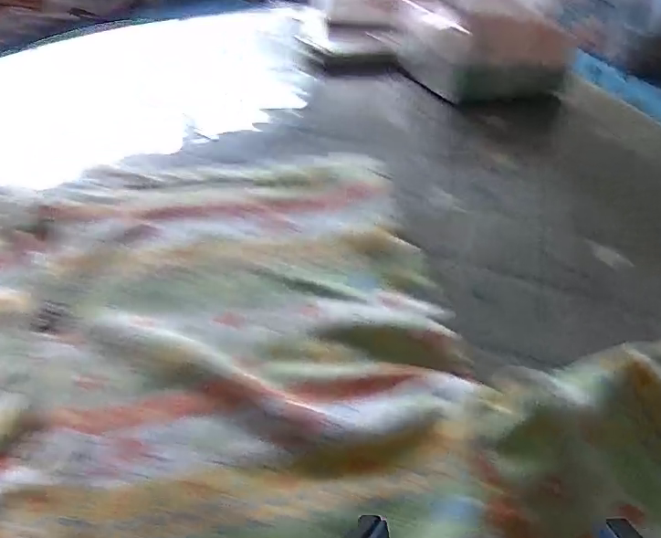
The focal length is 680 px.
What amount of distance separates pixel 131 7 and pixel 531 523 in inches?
73.15

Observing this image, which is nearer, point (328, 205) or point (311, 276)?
point (311, 276)

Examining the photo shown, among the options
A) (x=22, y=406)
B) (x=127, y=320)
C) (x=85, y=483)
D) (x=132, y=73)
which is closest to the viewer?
(x=85, y=483)

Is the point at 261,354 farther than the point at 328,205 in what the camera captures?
No

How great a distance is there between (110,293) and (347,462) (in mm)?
132

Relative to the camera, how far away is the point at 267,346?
25.6 centimetres

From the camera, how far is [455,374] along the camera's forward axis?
0.250 metres

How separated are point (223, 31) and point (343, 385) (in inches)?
17.01

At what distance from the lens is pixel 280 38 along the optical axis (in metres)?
0.568

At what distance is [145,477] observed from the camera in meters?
0.207

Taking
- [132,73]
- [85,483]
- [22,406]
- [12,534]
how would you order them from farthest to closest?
[132,73], [22,406], [85,483], [12,534]

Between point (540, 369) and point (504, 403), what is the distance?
4.9cm

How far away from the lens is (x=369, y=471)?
0.693ft

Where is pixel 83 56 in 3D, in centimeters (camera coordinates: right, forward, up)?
(-21.0, 51.7, 17.7)

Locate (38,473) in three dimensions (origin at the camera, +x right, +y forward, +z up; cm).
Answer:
(-10.1, 20.5, -6.3)

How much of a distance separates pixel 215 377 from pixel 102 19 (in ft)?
5.699

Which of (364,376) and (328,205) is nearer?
(364,376)

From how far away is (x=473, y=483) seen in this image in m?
0.205

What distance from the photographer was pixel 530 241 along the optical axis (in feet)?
1.124

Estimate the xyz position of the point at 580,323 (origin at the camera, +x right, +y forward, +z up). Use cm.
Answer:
(11.2, 29.1, -2.4)

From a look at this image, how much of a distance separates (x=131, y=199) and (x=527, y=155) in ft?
0.814

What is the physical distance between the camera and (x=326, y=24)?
61.3 cm

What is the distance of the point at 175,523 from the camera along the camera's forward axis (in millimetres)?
194
